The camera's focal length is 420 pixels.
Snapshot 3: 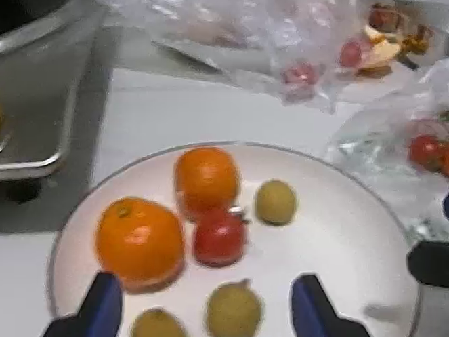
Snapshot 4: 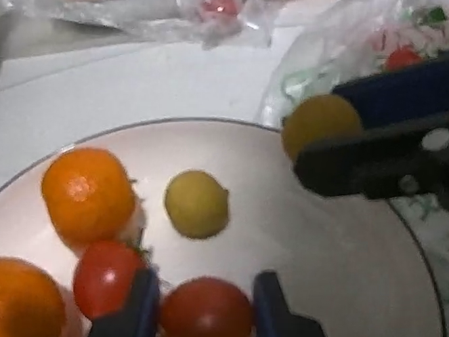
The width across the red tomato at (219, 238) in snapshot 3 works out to 2.7 centimeters.
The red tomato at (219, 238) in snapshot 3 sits 20.2 centimeters from the camera.
